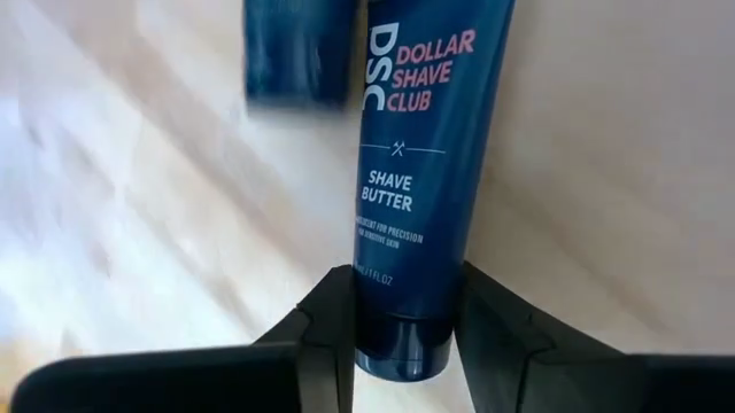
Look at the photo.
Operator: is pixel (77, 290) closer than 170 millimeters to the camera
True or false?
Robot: false
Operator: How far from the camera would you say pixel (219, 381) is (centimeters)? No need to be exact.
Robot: about 4 centimeters
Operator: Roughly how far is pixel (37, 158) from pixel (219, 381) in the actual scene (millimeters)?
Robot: about 252 millimeters
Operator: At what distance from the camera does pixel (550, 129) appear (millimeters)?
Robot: about 90 millimeters
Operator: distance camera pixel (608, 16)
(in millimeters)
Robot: about 79 millimeters
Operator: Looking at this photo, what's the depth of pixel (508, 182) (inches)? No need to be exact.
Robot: about 4 inches
